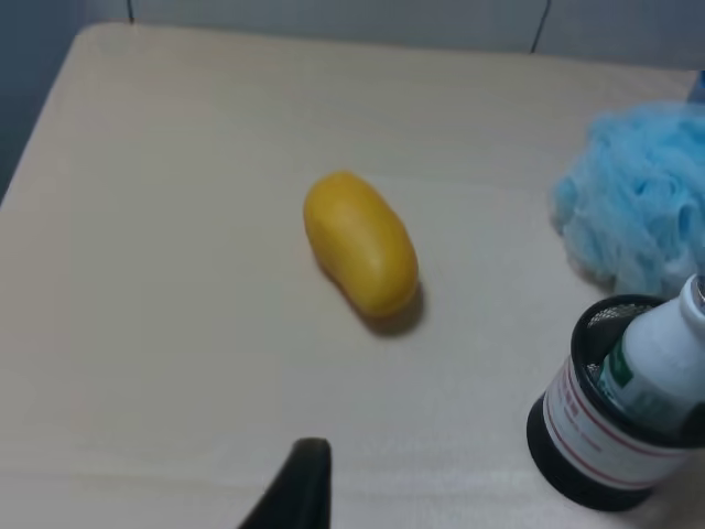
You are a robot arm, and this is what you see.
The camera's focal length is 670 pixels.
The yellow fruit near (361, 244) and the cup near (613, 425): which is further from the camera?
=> yellow fruit
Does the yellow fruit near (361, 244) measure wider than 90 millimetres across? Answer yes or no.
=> No
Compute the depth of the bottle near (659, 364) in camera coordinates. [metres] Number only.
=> 0.317
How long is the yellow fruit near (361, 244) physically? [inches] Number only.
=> 4.1
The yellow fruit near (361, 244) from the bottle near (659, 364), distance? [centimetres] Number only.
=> 18.6
